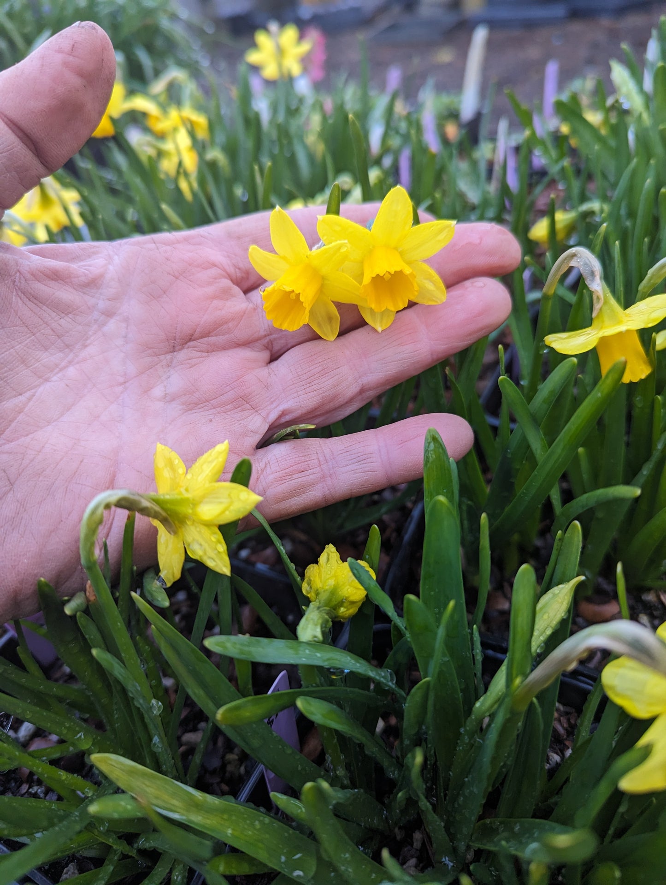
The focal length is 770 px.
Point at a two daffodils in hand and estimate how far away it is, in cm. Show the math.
Location: (351, 268)
Opposite edges: (262, 289), (450, 238)
Size in pixels = sqrt((450 - 262)^2 + (289 - 238)^2) = 195 px
Physical size: about 5.1 cm
Depth = focal length * physical size / size in pixels = 770 * 5.1 / 195 = 20.1 cm
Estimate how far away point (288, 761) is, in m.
0.150
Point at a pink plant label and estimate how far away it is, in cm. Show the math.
Location: (283, 730)
Opposite edges: (278, 792), (285, 670)
Size in pixels = sqrt((285 - 278)^2 + (792 - 670)^2) = 122 px
Physical size: about 2.7 cm
Depth = focal length * physical size / size in pixels = 770 * 2.7 / 122 = 17.0 cm
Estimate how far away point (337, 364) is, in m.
0.221
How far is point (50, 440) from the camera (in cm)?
20.8
